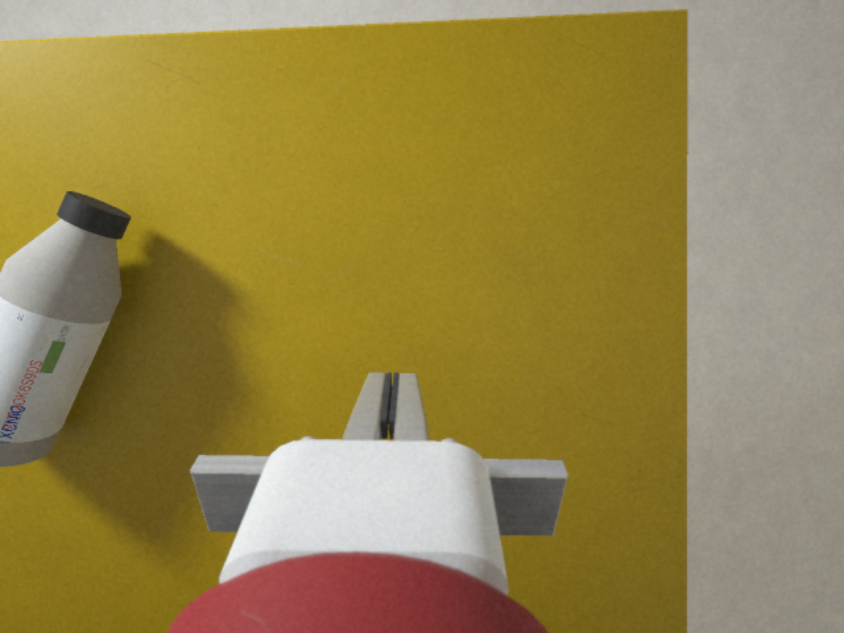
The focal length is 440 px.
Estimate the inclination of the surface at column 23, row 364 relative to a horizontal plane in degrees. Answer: 21 degrees
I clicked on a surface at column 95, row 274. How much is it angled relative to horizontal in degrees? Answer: 60 degrees
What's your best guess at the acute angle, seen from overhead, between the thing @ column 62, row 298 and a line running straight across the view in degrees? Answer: 62 degrees
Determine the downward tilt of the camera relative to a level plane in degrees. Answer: 78 degrees
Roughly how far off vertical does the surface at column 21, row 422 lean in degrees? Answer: 48 degrees
